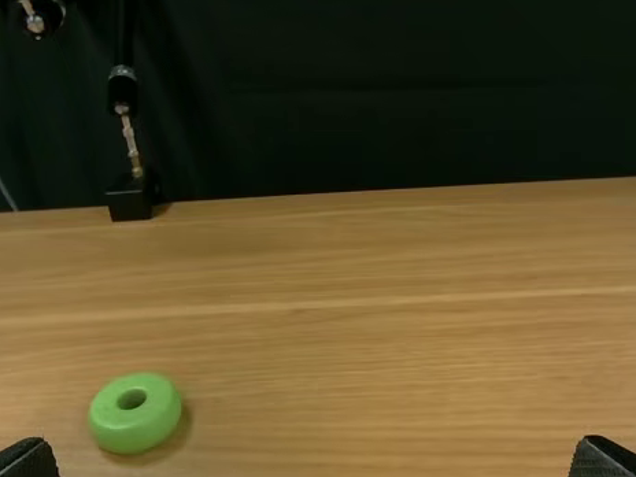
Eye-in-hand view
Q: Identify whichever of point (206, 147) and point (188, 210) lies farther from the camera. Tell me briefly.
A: Given point (206, 147) and point (188, 210), the farther one from the lens is point (206, 147).
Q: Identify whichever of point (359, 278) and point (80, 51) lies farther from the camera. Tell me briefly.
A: Given point (359, 278) and point (80, 51), the farther one from the lens is point (80, 51).
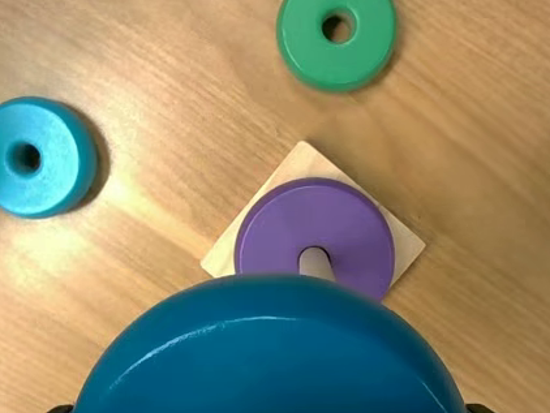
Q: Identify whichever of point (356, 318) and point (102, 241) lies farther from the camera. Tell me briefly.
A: Given point (356, 318) and point (102, 241), the farther one from the lens is point (102, 241).
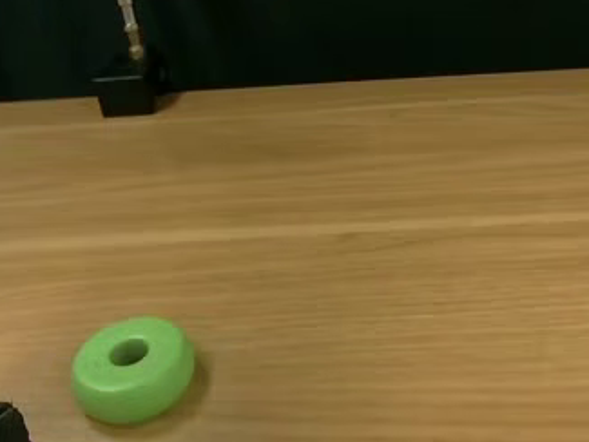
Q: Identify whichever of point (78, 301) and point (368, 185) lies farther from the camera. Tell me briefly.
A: Given point (78, 301) and point (368, 185), the farther one from the lens is point (368, 185).
